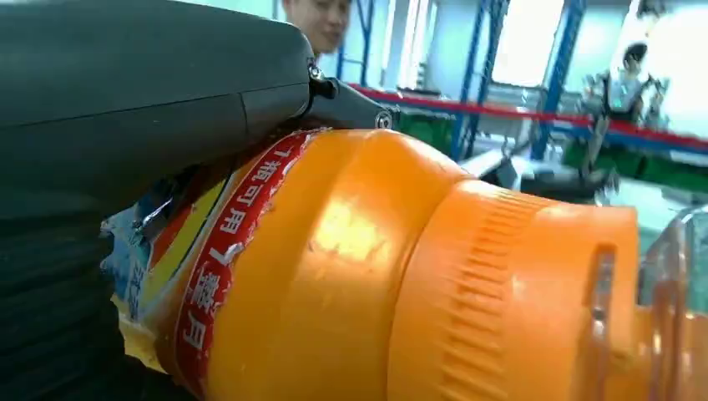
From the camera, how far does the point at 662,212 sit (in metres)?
0.700

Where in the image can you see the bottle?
(402, 276)
